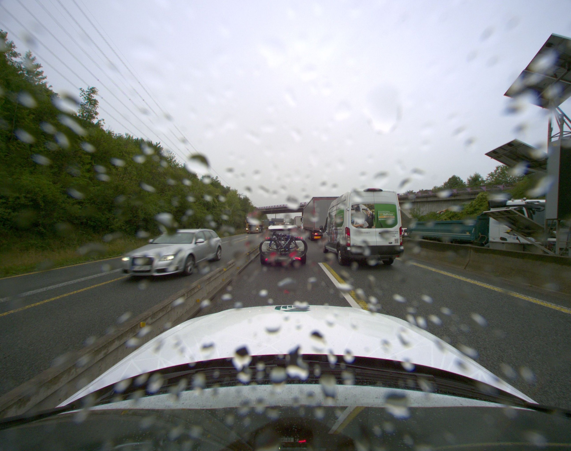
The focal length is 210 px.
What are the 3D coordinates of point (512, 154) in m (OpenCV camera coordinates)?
(7.38, -2.29, 7.07)

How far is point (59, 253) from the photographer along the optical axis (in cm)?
1131

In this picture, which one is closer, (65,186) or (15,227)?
(15,227)

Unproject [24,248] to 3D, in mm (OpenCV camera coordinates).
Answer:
(-12727, 1127, 10258)

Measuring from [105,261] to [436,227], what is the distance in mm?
18463

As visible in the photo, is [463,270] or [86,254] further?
[86,254]

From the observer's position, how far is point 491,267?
21.0 feet

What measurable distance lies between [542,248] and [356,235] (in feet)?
17.1

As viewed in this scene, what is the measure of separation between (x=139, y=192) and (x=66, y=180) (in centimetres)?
624

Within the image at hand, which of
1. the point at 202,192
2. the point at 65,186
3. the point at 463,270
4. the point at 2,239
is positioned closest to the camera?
the point at 463,270

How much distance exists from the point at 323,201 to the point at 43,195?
57.7 feet

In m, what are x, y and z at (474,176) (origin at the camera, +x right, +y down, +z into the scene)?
(48.85, -12.52, 56.35)

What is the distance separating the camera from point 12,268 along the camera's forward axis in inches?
295

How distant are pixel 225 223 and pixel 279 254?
1374 inches

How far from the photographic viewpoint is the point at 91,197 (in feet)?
47.7

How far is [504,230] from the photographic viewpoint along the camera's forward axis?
9.45 meters

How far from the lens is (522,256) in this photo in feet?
18.5

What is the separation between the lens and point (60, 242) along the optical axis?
11.8 metres

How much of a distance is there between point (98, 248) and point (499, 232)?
2006 centimetres

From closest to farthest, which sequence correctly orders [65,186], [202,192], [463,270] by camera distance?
[463,270]
[65,186]
[202,192]

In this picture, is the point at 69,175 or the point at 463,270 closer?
the point at 463,270

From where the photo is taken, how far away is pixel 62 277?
657 centimetres

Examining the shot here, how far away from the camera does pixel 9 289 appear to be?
540cm
